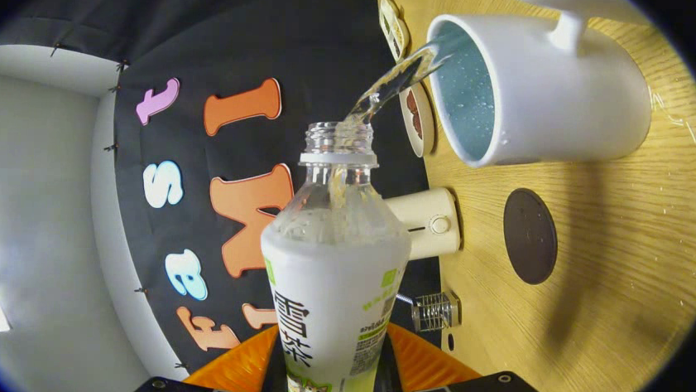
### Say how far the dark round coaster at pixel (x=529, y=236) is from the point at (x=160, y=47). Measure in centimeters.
Approx. 151.2 centimeters.

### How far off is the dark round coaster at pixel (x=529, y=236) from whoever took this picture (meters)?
Approx. 0.188 meters.

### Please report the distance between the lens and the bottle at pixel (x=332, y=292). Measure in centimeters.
Approx. 8.1 centimeters.

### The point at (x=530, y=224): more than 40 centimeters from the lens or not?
Nope.

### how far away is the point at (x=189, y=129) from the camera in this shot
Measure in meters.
Approx. 0.810 meters.

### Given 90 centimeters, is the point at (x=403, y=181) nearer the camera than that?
Yep.

